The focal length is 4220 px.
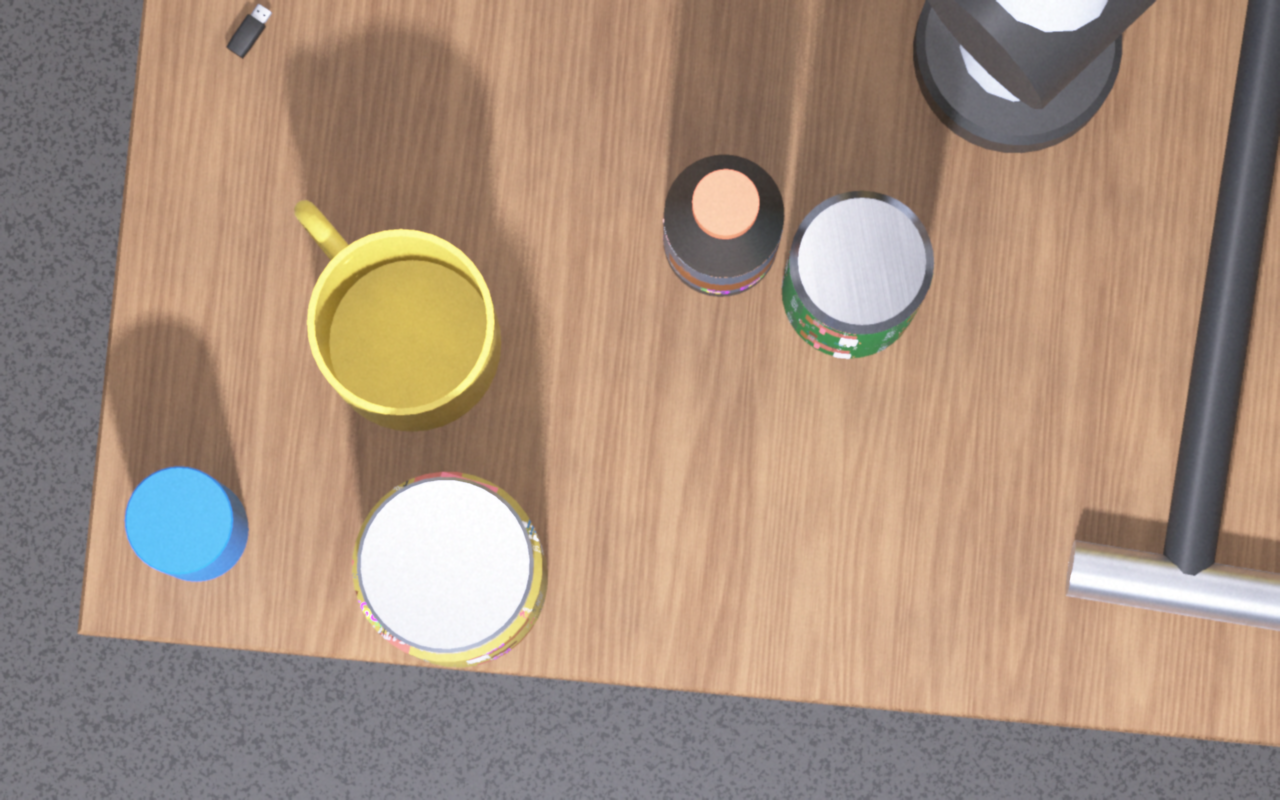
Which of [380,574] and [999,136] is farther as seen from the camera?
[999,136]

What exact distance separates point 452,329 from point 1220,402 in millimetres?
369

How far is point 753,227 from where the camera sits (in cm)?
192.6

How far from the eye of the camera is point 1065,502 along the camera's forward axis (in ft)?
6.66

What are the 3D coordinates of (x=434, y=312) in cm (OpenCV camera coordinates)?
(-9.9, -4.2, 203.5)

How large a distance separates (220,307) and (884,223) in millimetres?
338

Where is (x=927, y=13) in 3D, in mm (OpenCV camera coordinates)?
(137, -185, 2017)

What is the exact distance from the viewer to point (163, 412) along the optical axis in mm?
2035

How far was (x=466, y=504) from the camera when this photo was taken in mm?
1893

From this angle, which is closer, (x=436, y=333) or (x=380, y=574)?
(x=380, y=574)

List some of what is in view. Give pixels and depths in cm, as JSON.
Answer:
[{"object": "bottle", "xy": [722, 225], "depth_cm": 190.6}, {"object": "jar", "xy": [450, 569], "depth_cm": 189.0}]

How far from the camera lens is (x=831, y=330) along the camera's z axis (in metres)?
1.93

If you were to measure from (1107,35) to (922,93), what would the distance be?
0.659ft

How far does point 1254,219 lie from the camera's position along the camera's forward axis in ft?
6.62

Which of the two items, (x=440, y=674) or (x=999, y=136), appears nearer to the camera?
(x=999, y=136)

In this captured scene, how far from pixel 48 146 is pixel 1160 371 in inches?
45.38

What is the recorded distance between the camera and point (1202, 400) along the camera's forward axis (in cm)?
201.1

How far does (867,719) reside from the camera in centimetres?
292.6
